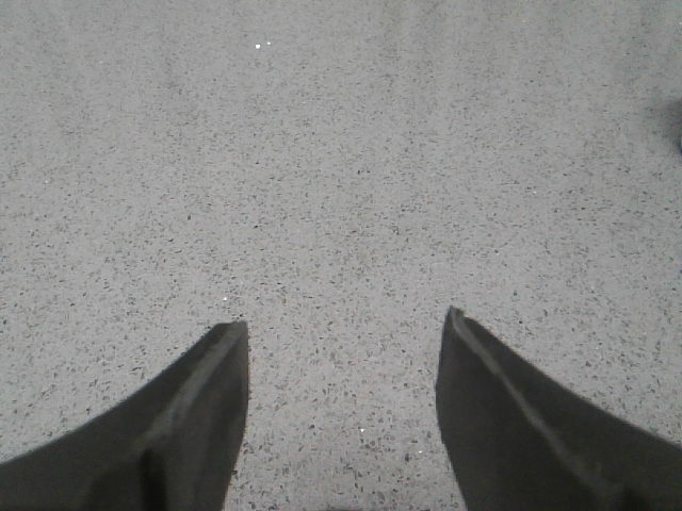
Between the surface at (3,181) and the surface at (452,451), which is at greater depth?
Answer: the surface at (3,181)
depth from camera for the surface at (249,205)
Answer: 0.374 meters
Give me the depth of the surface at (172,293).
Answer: 0.328 meters
